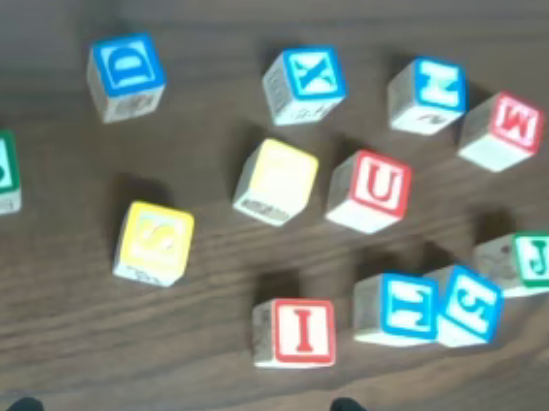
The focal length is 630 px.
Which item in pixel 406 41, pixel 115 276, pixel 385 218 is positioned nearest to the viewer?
pixel 115 276

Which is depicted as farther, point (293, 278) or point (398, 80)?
point (398, 80)

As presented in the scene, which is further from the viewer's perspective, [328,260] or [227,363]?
[328,260]

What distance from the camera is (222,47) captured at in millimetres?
356

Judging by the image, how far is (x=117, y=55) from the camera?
0.978 feet

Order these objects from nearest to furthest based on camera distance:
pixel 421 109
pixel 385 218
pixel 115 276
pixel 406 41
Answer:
pixel 115 276
pixel 385 218
pixel 421 109
pixel 406 41

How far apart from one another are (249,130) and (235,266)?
76 mm

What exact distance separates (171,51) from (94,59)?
0.195 feet

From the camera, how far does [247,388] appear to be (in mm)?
306

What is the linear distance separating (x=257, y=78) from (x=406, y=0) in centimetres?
12.2

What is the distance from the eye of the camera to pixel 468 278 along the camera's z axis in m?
0.333

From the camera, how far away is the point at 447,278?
1.082 feet

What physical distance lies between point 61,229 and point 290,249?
11.8cm

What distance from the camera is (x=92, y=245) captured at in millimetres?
298

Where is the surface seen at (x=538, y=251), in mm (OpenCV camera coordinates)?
(136, 24, 352)

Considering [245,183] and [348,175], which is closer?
[245,183]

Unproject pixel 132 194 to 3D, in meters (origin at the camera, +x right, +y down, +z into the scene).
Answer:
(-0.072, -0.005, 0.313)

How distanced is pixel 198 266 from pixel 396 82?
16.1 cm

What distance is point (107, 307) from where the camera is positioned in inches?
11.51

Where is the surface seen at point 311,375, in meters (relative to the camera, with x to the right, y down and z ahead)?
(0.017, 0.085, 0.320)

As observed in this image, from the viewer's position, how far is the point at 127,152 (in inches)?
12.53

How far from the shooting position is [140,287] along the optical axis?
0.301 metres
